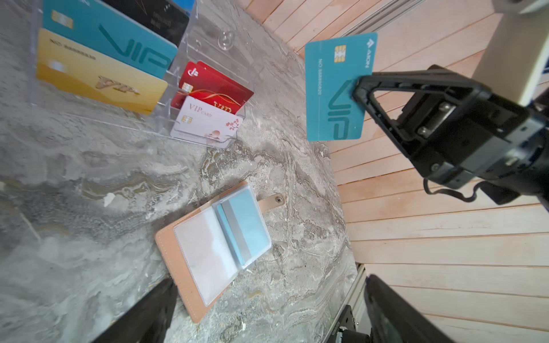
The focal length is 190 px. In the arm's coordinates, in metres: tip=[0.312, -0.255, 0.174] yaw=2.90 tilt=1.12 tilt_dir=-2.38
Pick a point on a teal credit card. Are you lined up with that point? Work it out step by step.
Teal credit card: pixel (338, 59)
Spot straight below the gripper: (144, 276)
Offset right in the picture: about 0.041 m
Offset up in the picture: about 0.154 m
Picture right, in the arm's axes = (cos(yaw), sin(yaw)) = (cos(2.90), sin(2.90)) = (-0.971, 0.239)
Picture up, in the arm's axes = (-sin(yaw), cos(yaw)) = (-0.239, -0.971)
Move = offset right * picture right + offset up * picture up = 0.041 * (-0.971, 0.239) + 0.154 * (-0.239, -0.971) = (-0.077, -0.140) m
Goal = tip + move = (0.312, -0.255) + (-0.077, -0.140) = (0.235, -0.395) m
Distance to move = sqrt((-0.077)^2 + (-0.140)^2) = 0.160 m
Lined up (within 0.02 m)? 0.160 >= 0.02, so no
